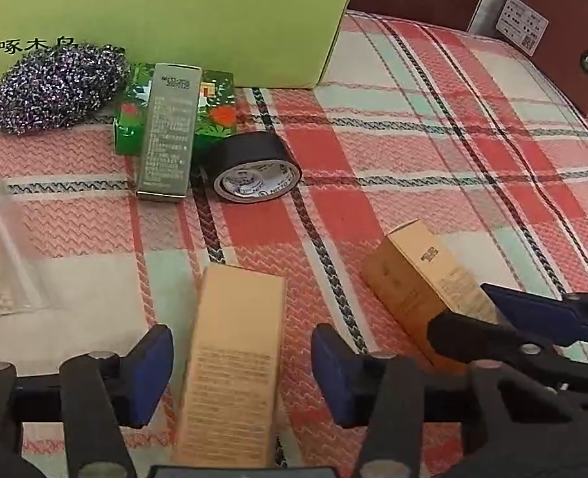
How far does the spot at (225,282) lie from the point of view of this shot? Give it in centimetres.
Around 15.2 cm.
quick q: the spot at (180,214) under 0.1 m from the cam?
No.
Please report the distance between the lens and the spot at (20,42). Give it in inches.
Around 8.0 in.
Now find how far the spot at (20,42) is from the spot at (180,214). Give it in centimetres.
Around 12.6 cm.
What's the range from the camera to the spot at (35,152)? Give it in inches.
Around 8.0 in.
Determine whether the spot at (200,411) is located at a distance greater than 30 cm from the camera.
No.
